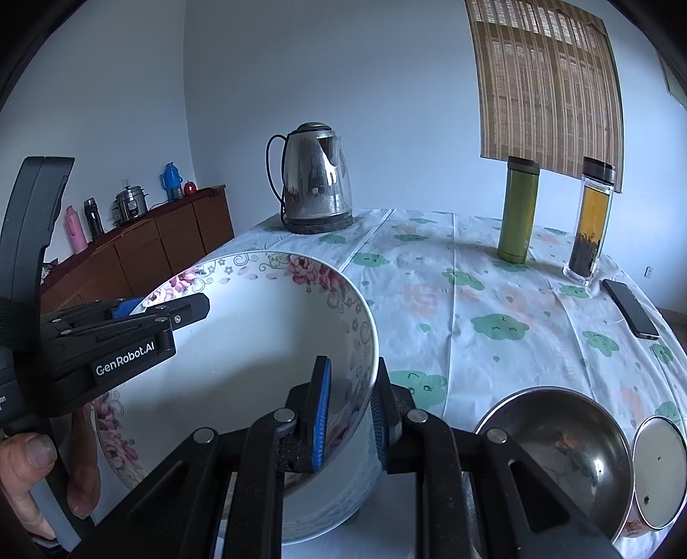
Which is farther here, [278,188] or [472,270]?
[278,188]

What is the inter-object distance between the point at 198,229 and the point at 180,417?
225.8 centimetres

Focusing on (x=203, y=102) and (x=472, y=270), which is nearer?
(x=472, y=270)

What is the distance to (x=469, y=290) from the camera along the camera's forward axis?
0.33m

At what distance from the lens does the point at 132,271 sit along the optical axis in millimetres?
1413

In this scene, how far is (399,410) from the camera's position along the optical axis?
0.262 ft

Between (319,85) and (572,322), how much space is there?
1.96 meters

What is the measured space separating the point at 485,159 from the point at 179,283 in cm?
177.2

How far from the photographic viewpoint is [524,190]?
0.33 metres

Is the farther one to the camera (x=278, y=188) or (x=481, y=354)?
(x=278, y=188)

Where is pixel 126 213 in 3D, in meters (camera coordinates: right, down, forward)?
(-1.596, -0.601, 1.352)

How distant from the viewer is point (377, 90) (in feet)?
4.34

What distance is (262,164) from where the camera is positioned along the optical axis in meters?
1.90

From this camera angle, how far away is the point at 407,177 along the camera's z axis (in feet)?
5.26

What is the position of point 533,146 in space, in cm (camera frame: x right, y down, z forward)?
(121.1, -96.5, 117.9)

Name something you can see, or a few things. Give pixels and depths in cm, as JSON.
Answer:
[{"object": "counter", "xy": [494, 301], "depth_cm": 30.8}, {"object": "kettle", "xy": [316, 176], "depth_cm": 52.5}, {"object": "big floral bowl", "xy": [241, 387], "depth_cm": 15.2}]

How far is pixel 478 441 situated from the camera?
65mm

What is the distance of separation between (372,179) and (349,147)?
280 millimetres
